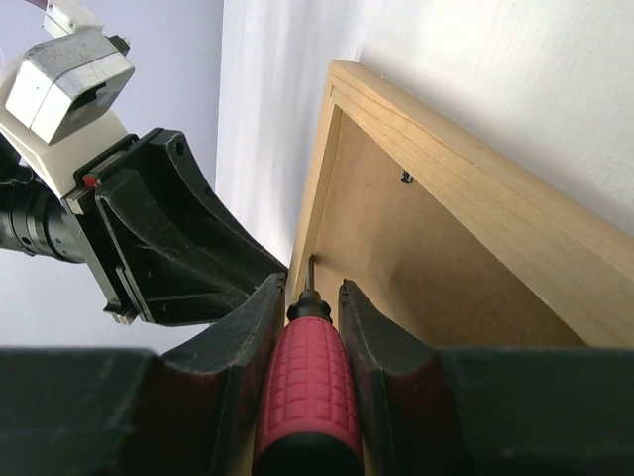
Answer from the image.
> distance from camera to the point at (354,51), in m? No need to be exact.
0.17
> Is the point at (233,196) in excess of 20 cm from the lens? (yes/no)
Yes
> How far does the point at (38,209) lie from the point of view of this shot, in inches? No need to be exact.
9
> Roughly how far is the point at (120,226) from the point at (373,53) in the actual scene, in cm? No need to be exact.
15
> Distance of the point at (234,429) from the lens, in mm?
62
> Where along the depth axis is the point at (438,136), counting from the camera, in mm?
104
